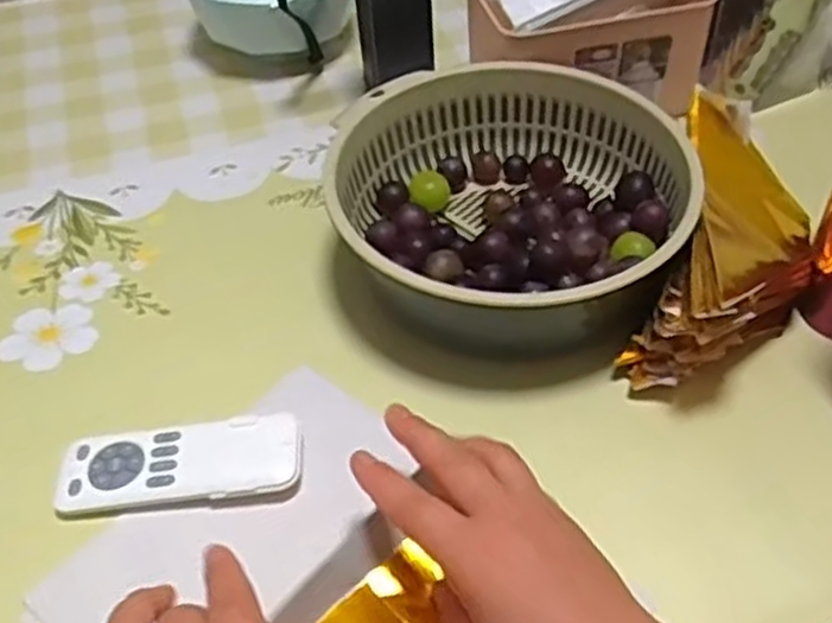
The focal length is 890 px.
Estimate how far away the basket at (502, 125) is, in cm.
57.4
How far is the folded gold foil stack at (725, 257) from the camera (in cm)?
53.6
